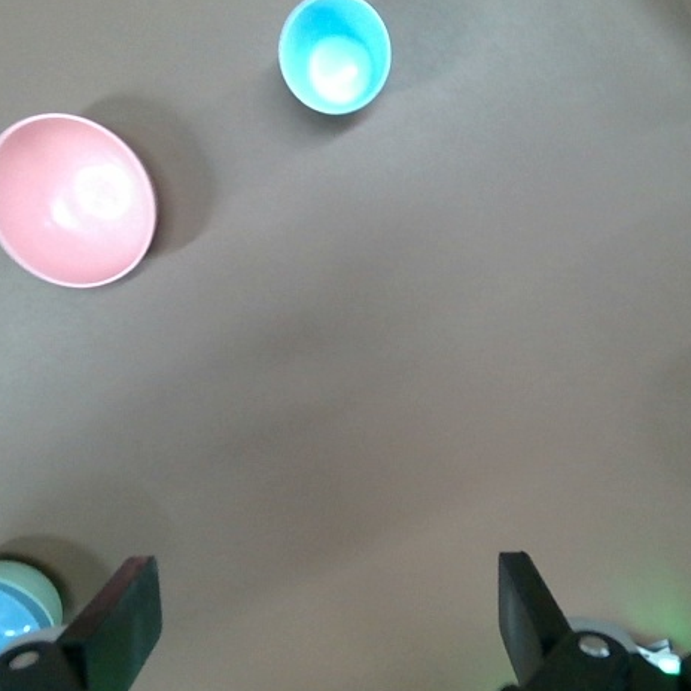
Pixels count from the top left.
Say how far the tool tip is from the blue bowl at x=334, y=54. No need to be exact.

The blue bowl at x=334, y=54 is 42 cm away.

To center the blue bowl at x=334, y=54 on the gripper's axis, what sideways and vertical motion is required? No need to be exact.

The gripper should go 1 cm to the left and 26 cm up.

